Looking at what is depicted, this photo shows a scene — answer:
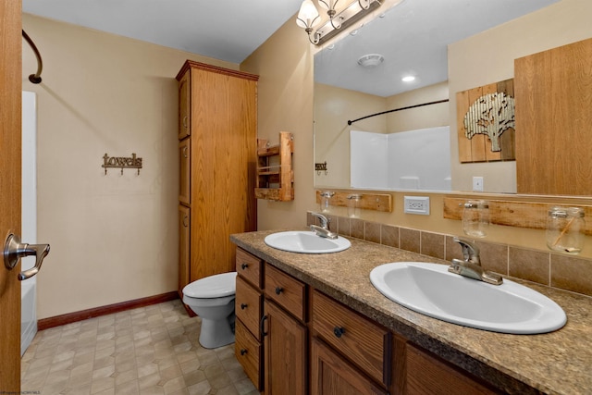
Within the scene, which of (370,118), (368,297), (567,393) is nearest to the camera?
(567,393)

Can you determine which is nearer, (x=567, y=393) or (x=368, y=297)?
(x=567, y=393)

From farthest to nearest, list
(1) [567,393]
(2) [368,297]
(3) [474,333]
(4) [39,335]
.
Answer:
(4) [39,335]
(2) [368,297]
(3) [474,333]
(1) [567,393]

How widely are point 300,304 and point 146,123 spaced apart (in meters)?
2.34

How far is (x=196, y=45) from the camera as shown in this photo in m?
2.65

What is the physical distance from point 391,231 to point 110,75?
266cm

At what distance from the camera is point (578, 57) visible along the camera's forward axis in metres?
0.85

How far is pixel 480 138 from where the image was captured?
1093 millimetres

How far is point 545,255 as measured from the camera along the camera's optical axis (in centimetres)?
90

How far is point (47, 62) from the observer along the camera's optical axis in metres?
2.21

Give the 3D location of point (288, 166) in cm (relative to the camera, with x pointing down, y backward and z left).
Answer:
(-24, -213, 6)

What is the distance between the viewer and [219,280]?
7.11ft

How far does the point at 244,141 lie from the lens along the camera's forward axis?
259 cm

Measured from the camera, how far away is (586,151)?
0.83 meters

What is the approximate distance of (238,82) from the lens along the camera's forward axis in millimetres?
2547

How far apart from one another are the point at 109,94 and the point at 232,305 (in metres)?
2.10

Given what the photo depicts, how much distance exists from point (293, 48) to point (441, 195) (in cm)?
161

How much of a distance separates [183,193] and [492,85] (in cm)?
237

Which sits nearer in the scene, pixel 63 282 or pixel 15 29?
pixel 15 29

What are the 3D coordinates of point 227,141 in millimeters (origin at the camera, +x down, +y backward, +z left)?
(-494, -2486, 613)

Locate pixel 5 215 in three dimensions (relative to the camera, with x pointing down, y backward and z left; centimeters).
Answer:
(4, -60, 63)

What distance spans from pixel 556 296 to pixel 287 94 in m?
1.98

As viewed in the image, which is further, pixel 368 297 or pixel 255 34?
pixel 255 34
